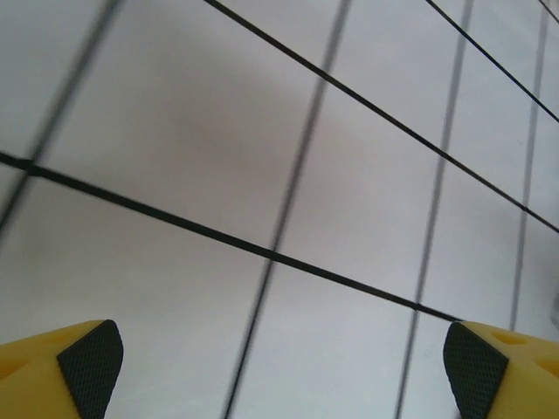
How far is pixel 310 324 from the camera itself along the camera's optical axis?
16.5 centimetres

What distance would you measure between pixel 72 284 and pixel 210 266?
5.0 cm

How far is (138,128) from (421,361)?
19.2 centimetres

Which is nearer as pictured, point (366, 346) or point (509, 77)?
point (366, 346)

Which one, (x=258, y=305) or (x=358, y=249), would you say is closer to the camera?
(x=258, y=305)

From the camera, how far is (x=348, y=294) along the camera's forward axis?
0.580 ft

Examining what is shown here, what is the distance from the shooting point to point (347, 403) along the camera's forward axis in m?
0.170

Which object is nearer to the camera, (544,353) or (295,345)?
(544,353)

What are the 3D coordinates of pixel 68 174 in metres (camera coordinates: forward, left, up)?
(0.123, 0.075, 0.013)

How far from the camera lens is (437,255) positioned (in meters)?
0.212

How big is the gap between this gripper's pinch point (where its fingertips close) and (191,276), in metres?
0.060

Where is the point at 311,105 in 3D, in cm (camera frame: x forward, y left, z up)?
(17.8, -1.7, 5.5)

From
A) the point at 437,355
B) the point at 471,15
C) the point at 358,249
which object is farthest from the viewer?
the point at 471,15

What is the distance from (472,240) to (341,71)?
14.3 centimetres

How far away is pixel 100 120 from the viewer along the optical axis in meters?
0.130

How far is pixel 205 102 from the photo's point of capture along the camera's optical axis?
0.493ft

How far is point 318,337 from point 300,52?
143 millimetres

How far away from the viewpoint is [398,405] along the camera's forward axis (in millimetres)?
186

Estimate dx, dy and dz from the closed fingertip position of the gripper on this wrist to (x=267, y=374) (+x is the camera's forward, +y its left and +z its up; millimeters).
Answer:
(58, 6, -38)

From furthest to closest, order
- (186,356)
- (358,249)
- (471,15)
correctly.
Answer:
(471,15) > (358,249) > (186,356)

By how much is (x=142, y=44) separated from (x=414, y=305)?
19.1 cm

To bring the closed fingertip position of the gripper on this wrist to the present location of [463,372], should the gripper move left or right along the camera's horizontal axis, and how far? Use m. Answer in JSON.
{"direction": "right", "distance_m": 0.045}

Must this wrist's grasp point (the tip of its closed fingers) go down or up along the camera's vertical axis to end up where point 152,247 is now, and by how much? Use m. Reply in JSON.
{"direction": "up", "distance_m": 0.020}

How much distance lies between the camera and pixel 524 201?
0.266 meters

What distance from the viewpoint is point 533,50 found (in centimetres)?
29.4

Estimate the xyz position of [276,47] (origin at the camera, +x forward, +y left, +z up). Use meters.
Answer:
(0.171, 0.001, 0.081)
